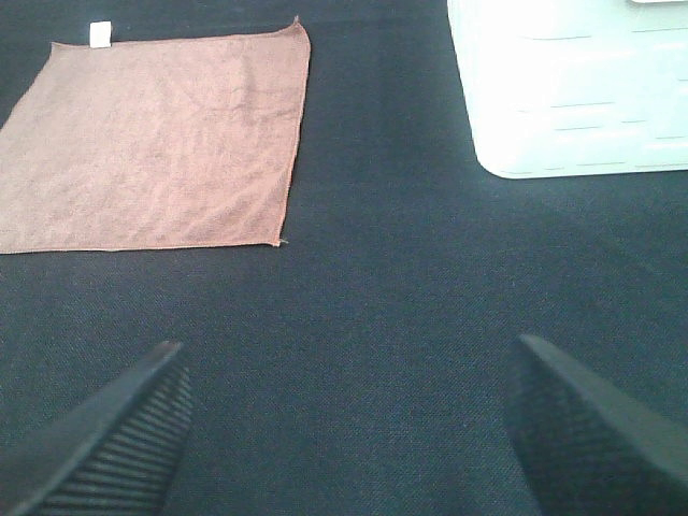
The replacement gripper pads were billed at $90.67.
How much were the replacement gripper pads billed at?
The replacement gripper pads were billed at $90.67.

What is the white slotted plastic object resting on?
It is resting on a dark fabric-like surface.

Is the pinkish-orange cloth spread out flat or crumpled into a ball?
The cloth is spread out flat.

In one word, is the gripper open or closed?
Open

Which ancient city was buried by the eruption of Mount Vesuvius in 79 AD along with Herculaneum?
Pompeii was buried by the eruption along with Herculaneum.

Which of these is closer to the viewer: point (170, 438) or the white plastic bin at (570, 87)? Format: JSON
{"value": "point (170, 438)"}

